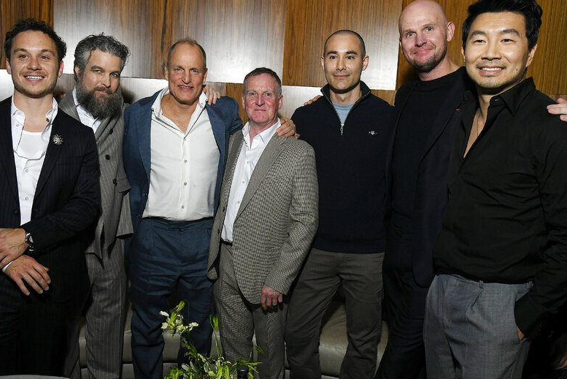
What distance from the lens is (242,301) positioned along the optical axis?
247cm

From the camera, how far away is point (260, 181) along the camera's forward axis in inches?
91.8

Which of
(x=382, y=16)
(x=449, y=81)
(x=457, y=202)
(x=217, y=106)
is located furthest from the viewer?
(x=382, y=16)

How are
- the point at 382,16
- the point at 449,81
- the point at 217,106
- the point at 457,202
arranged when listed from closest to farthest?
the point at 457,202 < the point at 449,81 < the point at 217,106 < the point at 382,16

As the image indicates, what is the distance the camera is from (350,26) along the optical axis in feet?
11.9

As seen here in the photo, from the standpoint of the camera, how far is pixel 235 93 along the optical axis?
3.71 meters

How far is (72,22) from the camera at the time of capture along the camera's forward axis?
11.9 feet

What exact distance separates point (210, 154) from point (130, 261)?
0.70 meters

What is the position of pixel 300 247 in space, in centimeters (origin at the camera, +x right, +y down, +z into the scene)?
(8, 27, 235)

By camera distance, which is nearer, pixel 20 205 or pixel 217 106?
pixel 20 205

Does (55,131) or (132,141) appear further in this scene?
(132,141)

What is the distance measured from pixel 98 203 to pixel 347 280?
1.26m

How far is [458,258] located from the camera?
5.81ft

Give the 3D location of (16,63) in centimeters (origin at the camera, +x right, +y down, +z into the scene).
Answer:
(-110, -52, 205)

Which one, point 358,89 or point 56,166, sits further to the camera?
point 358,89

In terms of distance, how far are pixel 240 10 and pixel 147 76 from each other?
2.75 ft

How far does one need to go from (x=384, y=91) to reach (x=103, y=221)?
2171 mm

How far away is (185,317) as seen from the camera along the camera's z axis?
2679 millimetres

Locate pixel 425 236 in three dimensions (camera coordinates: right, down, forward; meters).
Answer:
(0.57, 0.19, 2.03)

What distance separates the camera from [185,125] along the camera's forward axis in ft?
8.53

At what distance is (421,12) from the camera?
234 cm

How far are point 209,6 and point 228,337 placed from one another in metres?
2.39

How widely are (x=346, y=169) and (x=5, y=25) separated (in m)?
2.68
